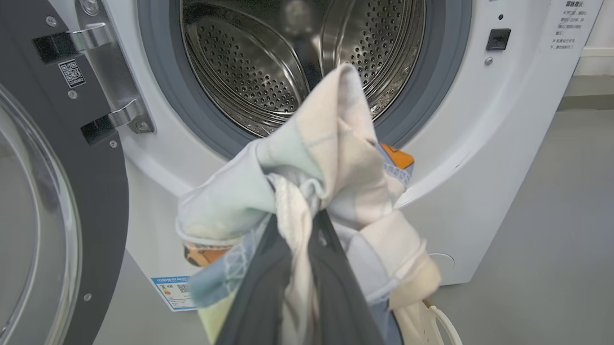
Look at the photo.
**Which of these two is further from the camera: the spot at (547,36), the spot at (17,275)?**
the spot at (547,36)

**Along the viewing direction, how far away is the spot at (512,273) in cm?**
~55.3 cm

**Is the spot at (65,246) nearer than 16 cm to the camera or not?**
no

